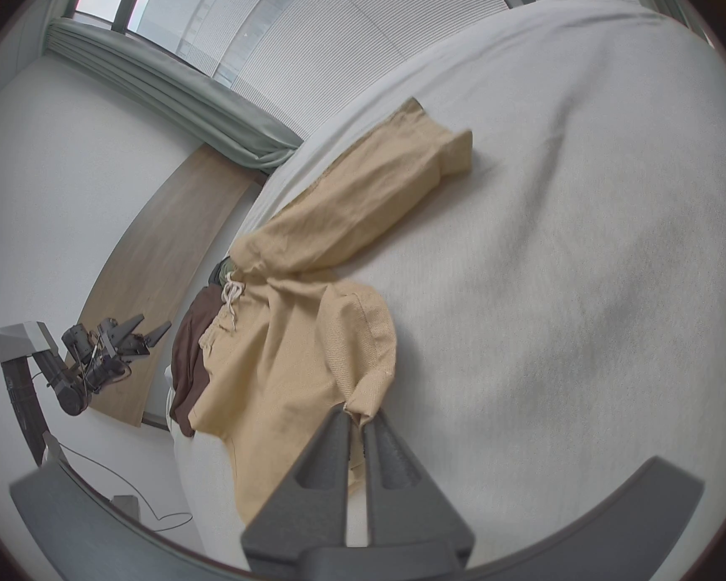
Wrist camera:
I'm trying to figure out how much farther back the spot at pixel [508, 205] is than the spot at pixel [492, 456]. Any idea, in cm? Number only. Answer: 4
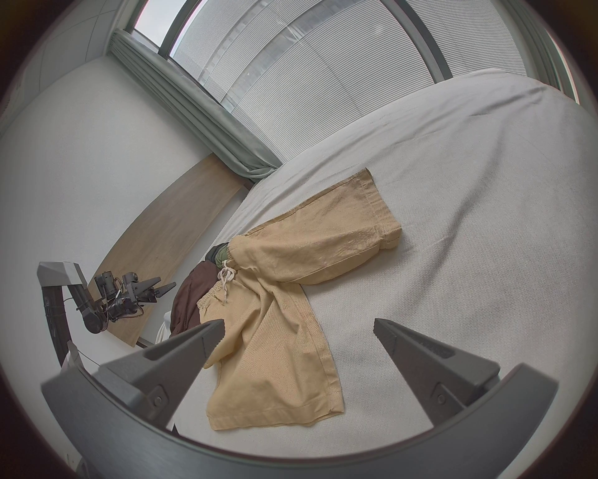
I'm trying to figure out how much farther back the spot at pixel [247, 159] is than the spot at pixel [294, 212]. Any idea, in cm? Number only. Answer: 74
